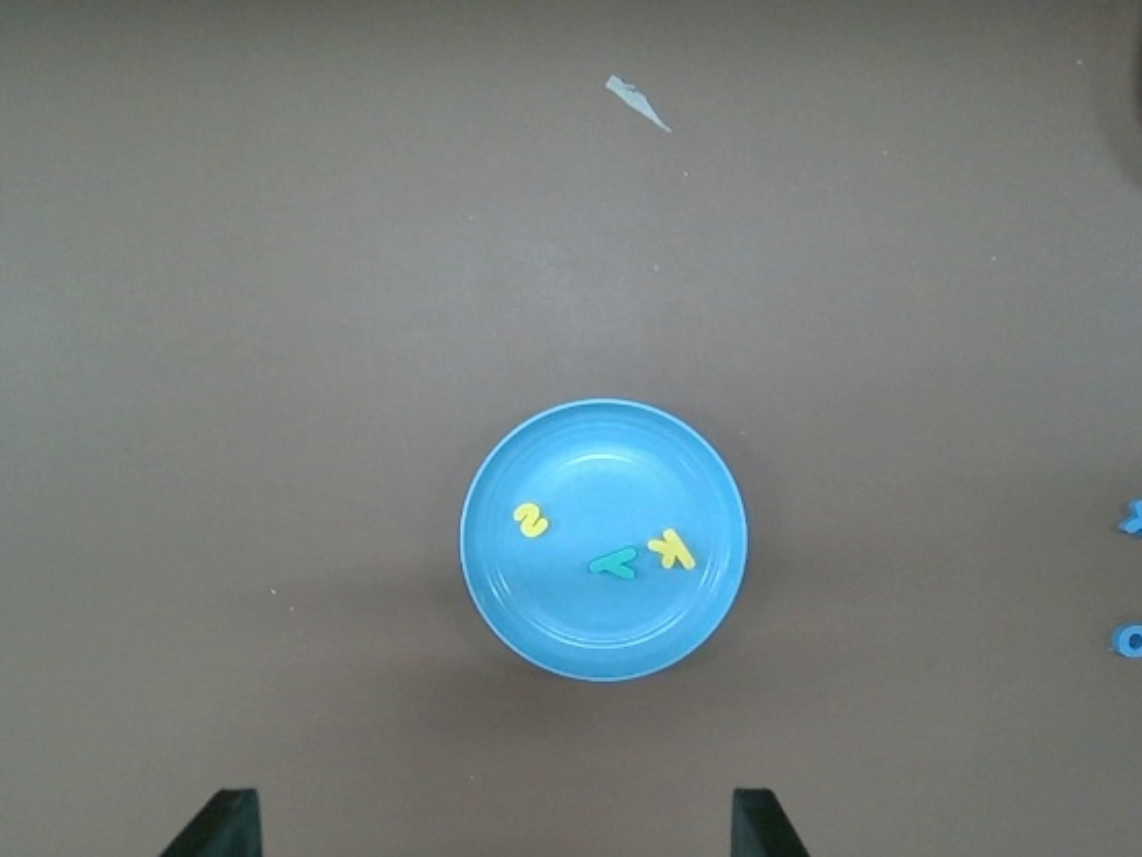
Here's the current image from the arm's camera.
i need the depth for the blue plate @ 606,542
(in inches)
22.5 inches from the camera.
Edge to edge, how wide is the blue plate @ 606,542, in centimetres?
19.6 centimetres
